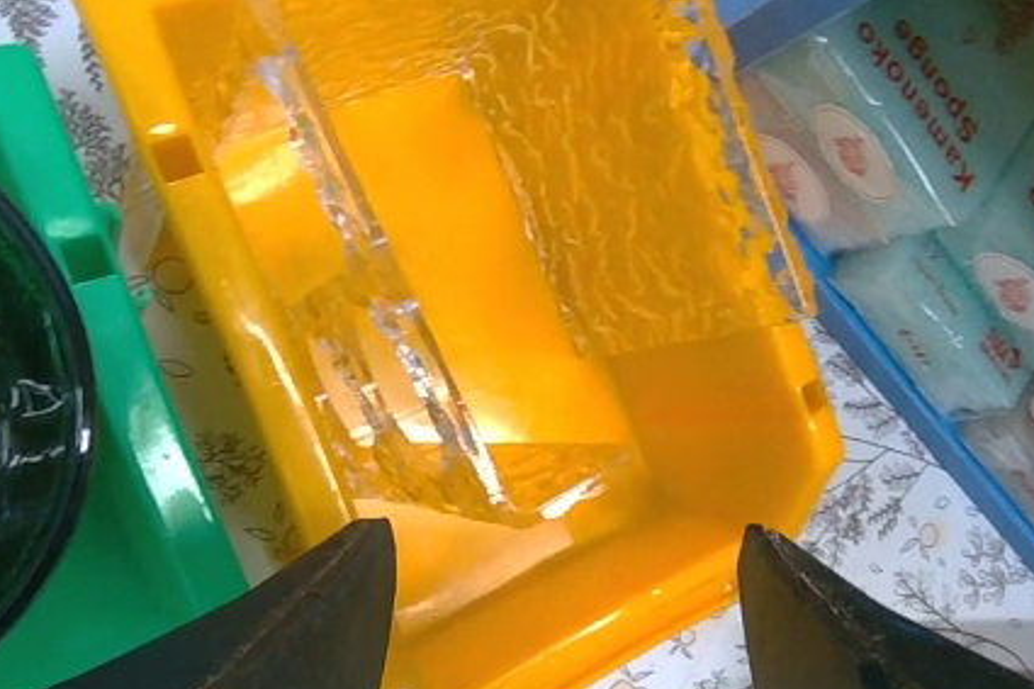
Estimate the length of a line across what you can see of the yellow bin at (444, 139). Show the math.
True size ≈ 10.7 cm
Edges: (242, 380), (761, 172)
Size in the image = √((761 - 242)² + (380 - 172)²) = 559 px
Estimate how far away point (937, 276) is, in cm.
29.1
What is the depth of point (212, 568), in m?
0.161
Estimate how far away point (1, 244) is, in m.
0.124
